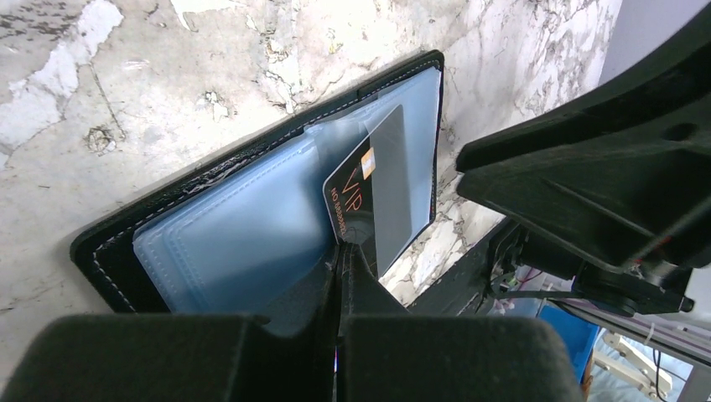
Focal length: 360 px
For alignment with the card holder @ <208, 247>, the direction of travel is left.
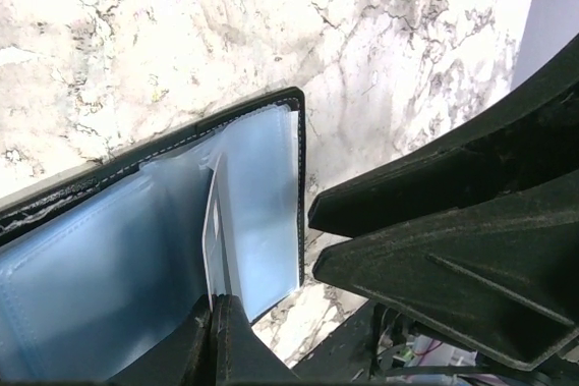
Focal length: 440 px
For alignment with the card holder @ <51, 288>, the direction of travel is left.
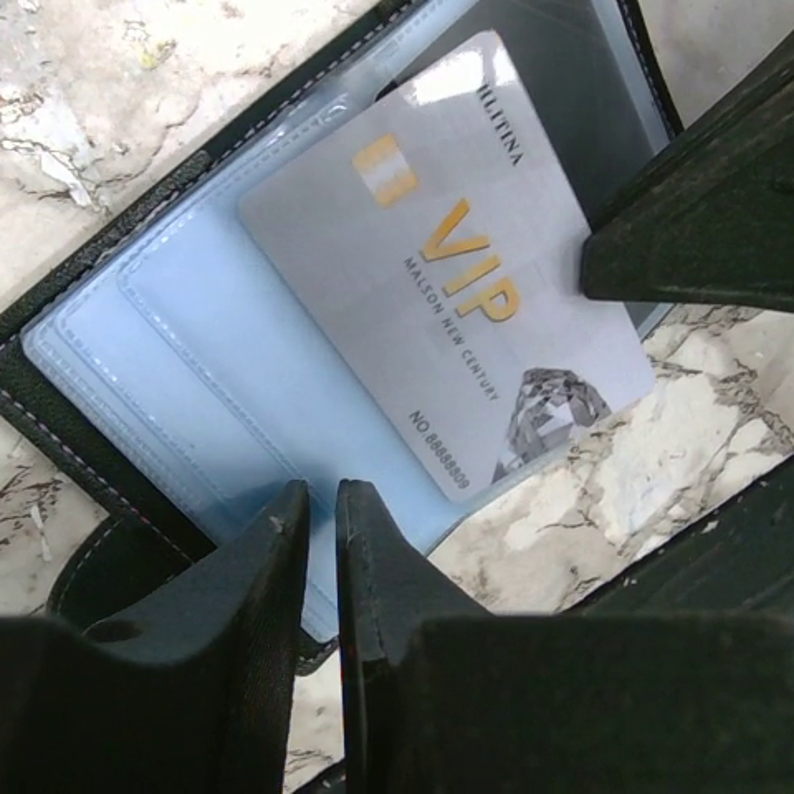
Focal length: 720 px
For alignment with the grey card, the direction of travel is right.
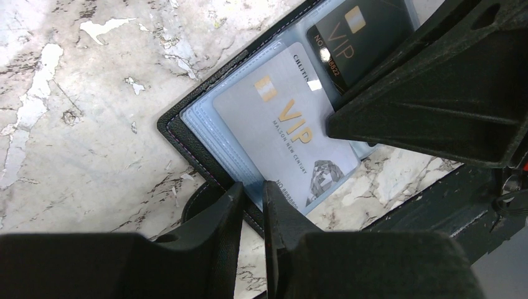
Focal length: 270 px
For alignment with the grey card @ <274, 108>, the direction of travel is right.
